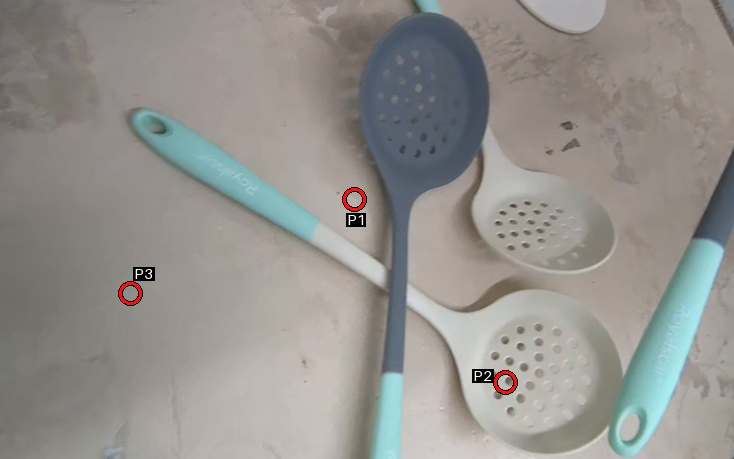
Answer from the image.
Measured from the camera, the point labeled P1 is 0.310 metres away.
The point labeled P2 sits 0.280 metres from the camera.
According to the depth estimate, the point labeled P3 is 0.258 metres from the camera.
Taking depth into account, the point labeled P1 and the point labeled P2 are 0.150 metres apart.
